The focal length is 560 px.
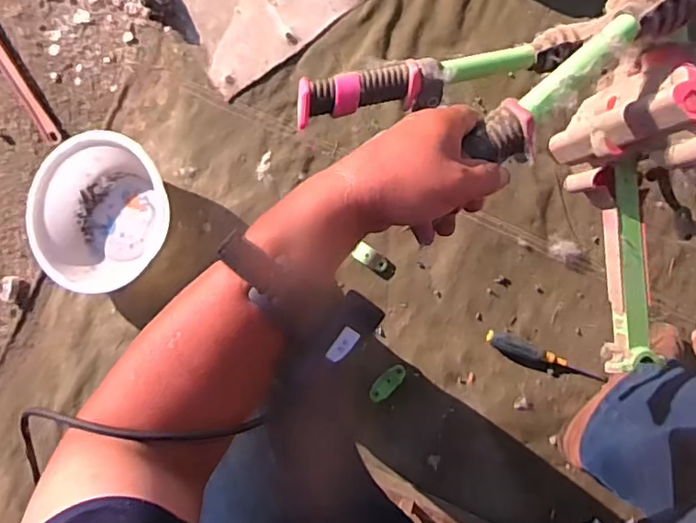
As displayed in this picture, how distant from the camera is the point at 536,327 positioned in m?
0.900

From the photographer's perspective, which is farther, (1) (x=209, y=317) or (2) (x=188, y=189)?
(2) (x=188, y=189)

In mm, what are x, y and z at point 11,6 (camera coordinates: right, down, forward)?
(-598, -452, 1025)

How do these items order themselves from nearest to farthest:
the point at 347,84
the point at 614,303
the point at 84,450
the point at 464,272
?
the point at 84,450 < the point at 347,84 < the point at 614,303 < the point at 464,272

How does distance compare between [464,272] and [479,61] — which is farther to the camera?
[464,272]

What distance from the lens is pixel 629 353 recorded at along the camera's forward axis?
22.43 inches

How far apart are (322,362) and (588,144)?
549 mm

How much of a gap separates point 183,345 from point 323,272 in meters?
0.099

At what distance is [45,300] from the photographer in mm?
1012

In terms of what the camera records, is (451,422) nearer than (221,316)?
No

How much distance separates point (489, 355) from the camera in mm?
905

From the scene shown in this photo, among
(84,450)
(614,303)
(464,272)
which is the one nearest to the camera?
(84,450)

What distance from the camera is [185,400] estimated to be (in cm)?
33.8

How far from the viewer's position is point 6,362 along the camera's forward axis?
103.7 cm

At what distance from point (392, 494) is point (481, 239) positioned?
0.429 m

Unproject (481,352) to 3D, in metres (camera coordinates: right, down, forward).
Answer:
(0.218, 0.148, 0.906)

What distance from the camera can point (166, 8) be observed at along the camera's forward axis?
3.156 ft

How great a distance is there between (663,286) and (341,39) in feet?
2.134

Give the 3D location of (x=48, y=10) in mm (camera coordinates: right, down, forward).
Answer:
(-533, -446, 1024)

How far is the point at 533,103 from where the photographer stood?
422 millimetres

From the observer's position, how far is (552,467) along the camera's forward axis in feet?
2.912

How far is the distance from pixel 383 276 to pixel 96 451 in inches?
25.91

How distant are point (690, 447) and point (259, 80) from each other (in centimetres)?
80.5
